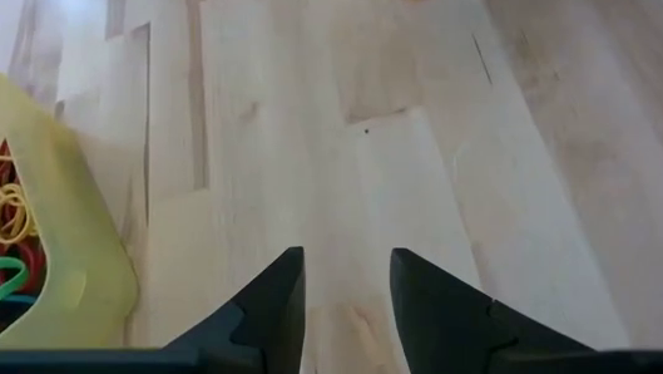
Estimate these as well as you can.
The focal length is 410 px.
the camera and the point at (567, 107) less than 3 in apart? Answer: nope
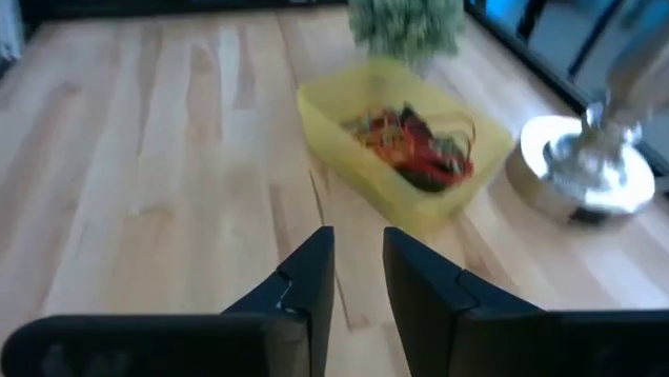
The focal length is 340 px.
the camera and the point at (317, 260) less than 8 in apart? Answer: yep
